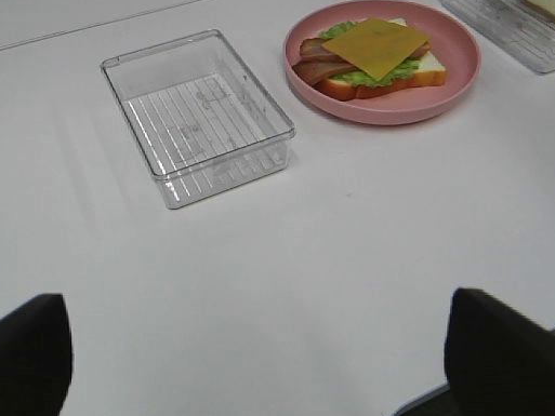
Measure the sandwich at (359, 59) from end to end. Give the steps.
Real size ≈ 14.7 cm
Edge pixels: (293, 68), (429, 50)
Size in pixels = √((429 - 293)² + (68 - 50)²) = 137 px
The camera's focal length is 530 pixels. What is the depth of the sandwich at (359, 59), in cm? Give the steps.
Distance from the camera = focal length · real size / size in pixels = 530 · 14.7 / 137 = 56.9 cm
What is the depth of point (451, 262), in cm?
42.9
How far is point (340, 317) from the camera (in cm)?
40.0
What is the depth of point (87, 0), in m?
0.736
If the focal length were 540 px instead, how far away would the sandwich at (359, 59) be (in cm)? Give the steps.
Distance from the camera = focal length · real size / size in pixels = 540 · 14.7 / 137 = 57.9 cm
